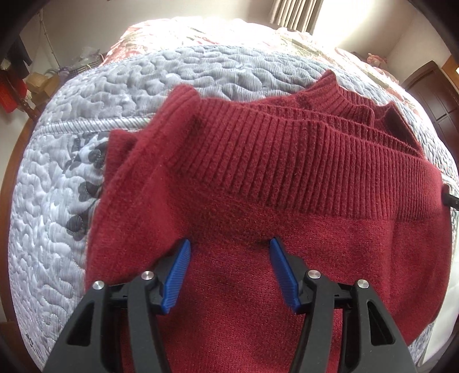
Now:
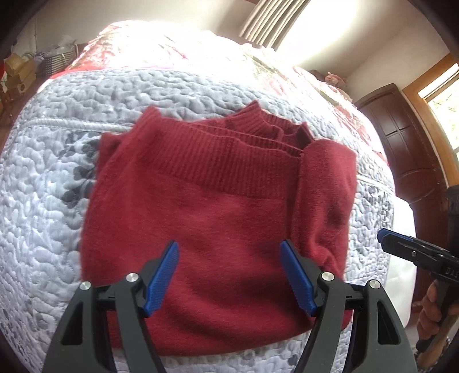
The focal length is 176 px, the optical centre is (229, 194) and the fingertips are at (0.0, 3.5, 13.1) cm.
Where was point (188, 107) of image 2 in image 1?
[238, 83]
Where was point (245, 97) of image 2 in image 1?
[311, 69]
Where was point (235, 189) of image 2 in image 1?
[325, 207]
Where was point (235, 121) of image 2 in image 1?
[311, 98]
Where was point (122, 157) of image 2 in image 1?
[139, 165]
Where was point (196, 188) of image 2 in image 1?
[267, 211]
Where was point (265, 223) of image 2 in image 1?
[366, 258]
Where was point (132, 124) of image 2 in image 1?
[155, 114]
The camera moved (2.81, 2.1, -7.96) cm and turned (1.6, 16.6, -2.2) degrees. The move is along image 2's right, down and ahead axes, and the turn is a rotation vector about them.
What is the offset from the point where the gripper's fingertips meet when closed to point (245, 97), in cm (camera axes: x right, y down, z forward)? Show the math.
Same point in image 1: (311, 69)
Lens distortion: too large to triangulate
Depth by eye ≈ 25.5 cm
Right of the camera ≈ 2.7 cm
Down from the camera ≈ -15.7 cm
Offset = (right, down, depth) - fingertips = (2.7, -15.7, 25.5) - (0.0, 3.5, 13.1) = (2.7, -19.2, 12.4) cm
Would the fingertips close on that exact spot? no
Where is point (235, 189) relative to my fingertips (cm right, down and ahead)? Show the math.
Same point in image 1: (325, 207)
Lens distortion: too large to triangulate
Depth by eye ≈ 21.1 cm
Right of the camera = (x - centre x) · depth / focal length = (235 - 229) · 21.1 / 176 = 0.7 cm
Down from the camera = (y - centre y) · depth / focal length = (189 - 194) · 21.1 / 176 = -0.6 cm
Offset = (right, down, depth) - fingertips = (0.7, -0.6, 21.1) - (0.0, 3.5, 13.1) = (0.7, -4.1, 8.0) cm
Would the fingertips close on that exact spot? no
